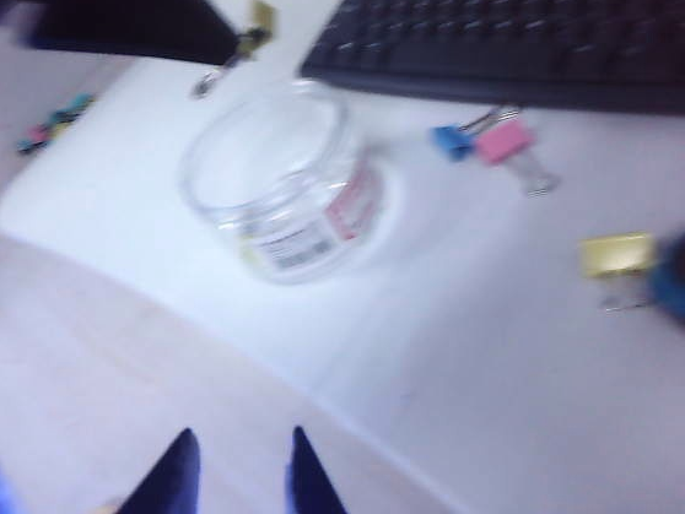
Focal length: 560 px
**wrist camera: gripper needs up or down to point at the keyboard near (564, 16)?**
up

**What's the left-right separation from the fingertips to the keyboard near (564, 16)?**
right: 0.151 m

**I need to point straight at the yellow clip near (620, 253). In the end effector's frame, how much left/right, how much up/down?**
right: 0.141 m and down: 0.054 m

